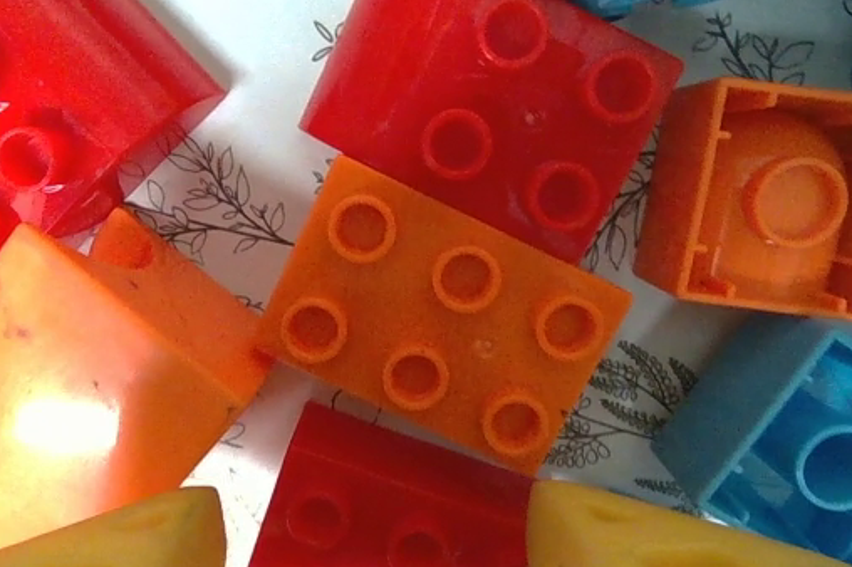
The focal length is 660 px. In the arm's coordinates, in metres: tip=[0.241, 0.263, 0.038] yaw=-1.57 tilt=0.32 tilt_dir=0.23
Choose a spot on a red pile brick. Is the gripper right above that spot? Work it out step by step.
Red pile brick: pixel (389, 559)
Going straight down, the gripper lands at: (380, 489)
Error right in the image: about 0.001 m
Error up in the image: about -0.011 m
Image right, in the arm's axes = (cos(yaw), sin(yaw)) = (cos(-1.57), sin(-1.57)) = (0.001, -1.000)
Image up, in the arm's axes = (-sin(yaw), cos(yaw)) = (1.000, 0.001)
Move = error right * image right + error up * image up = 0.001 * (0.001, -1.000) + (-0.011) * (1.000, 0.001) = (-0.011, -0.001) m
Target = tip + move = (0.241, 0.263) + (-0.011, -0.001) = (0.230, 0.262) m
Length of the move = sqrt((-0.011)^2 + (-0.001)^2) = 0.011 m
Lined up (within 0.02 m)? 0.011 < 0.02, so yes
